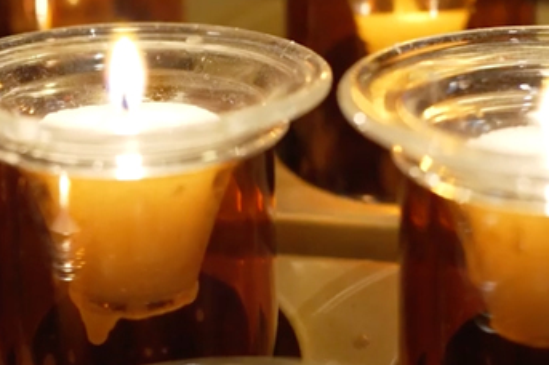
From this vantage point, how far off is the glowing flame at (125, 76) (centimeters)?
39.0
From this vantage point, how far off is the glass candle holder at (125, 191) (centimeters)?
35.9
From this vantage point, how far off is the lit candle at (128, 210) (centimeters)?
36.1
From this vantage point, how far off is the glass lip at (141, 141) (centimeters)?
35.1
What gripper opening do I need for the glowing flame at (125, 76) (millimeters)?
7
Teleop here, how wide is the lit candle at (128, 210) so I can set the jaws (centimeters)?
3.2
